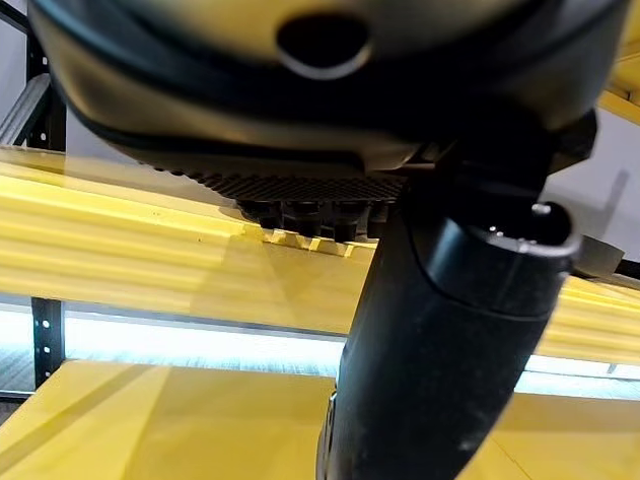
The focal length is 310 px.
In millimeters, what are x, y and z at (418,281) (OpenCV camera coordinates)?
(24, 10, 74)

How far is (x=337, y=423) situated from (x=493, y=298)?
0.07 m

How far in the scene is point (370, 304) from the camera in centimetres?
8.8

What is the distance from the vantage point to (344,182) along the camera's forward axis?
0.245 ft

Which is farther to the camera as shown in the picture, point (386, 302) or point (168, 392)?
point (168, 392)

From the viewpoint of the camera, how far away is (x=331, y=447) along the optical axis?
0.337ft

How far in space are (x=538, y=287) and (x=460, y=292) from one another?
1.5 centimetres

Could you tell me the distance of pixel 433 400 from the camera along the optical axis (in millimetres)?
77

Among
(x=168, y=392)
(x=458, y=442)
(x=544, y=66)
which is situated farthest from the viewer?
(x=168, y=392)

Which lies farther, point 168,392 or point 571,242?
point 168,392

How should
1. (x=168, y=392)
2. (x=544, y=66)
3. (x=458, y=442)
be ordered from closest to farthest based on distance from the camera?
(x=544, y=66), (x=458, y=442), (x=168, y=392)

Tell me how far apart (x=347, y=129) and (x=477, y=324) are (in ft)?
0.17

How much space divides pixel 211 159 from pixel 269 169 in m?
0.01

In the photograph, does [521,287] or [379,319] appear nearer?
[521,287]

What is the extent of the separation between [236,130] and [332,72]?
2.0 cm

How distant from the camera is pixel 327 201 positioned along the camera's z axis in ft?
0.34

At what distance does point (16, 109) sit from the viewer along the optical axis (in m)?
0.52

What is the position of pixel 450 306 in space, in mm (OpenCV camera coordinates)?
(31, 16, 70)

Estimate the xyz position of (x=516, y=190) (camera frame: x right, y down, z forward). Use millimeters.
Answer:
(41, -10, 64)

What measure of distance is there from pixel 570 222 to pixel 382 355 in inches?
2.16

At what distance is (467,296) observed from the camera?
0.222 feet

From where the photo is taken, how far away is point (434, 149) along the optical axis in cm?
6.4

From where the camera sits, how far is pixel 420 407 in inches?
3.09
